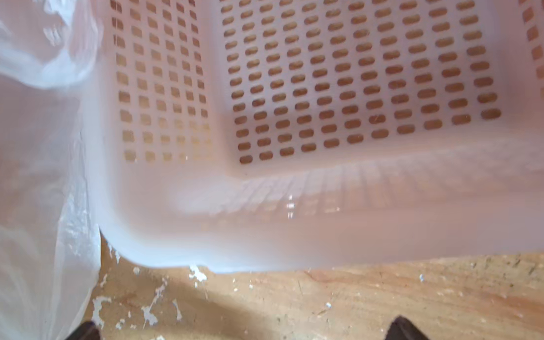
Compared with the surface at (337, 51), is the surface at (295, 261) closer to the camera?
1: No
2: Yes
2
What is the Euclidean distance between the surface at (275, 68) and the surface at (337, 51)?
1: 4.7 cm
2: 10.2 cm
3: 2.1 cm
1
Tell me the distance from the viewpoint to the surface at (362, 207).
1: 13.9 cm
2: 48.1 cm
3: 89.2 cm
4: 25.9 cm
1
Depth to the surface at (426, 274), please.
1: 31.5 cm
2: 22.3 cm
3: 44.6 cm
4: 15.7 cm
2
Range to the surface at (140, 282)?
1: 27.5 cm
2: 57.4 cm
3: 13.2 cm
1
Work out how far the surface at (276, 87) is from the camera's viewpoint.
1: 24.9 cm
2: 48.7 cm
1
